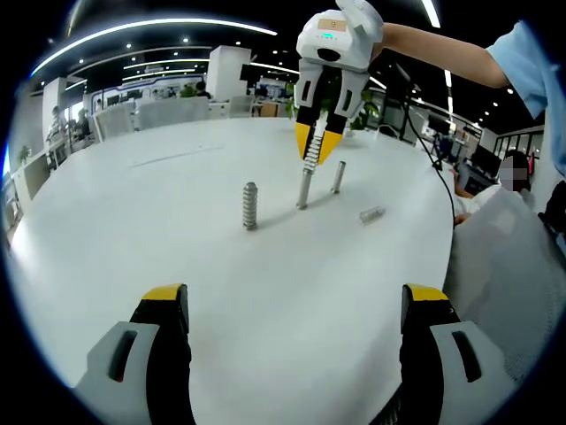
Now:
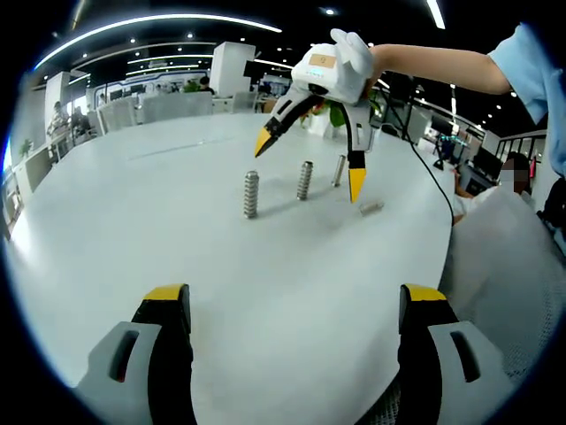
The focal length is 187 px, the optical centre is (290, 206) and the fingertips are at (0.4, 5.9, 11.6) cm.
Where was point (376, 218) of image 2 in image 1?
[377, 225]
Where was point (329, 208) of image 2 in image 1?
[329, 217]
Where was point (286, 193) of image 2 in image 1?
[285, 203]
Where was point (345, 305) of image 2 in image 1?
[347, 314]
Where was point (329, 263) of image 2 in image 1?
[331, 273]
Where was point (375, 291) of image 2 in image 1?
[375, 296]
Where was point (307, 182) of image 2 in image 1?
[306, 190]
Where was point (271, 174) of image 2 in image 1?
[269, 185]
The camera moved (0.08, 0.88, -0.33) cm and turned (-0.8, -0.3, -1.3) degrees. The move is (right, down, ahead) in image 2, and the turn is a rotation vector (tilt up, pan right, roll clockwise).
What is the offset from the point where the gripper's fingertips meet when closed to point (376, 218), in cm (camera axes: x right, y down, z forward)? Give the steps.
Same point in image 1: (377, 225)
Lens distortion: small
With the camera's turn undone = (377, 225) rotated by (0.8, 0.3, 1.3) degrees = (378, 224)
Parallax in y = 224 - 218 = 6 px, too small to triangulate
Depth by eye ≈ 27.2 cm
Right of the camera ≈ 13.4 cm
Down from the camera ≈ 1.8 cm
From the fingertips = (right, down, depth) - fingertips = (13.4, 1.8, 27.2) - (0.4, 5.9, 11.6) = (13.0, -4.1, 15.6) cm
Between the fingers? no
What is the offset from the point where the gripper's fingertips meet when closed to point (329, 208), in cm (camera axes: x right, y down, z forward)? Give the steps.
Same point in image 1: (329, 217)
Lens distortion: small
With the camera's turn undone = (329, 217) rotated by (0.8, 0.3, 1.3) degrees = (330, 215)
Parallax in y = 215 - 208 = 7 px, too small to triangulate
Depth by eye ≈ 27.5 cm
Right of the camera = (x - centre x) × depth / focal length = (329 - 290) × 27.5 / 187 = 5.7 cm
Down from the camera = (y - centre y) × depth / focal length = (208 - 206) × 27.5 / 187 = 0.3 cm
From the fingertips = (right, down, depth) - fingertips = (5.7, 0.3, 27.5) - (0.4, 5.9, 11.6) = (5.3, -5.6, 15.9) cm
Between the fingers? no
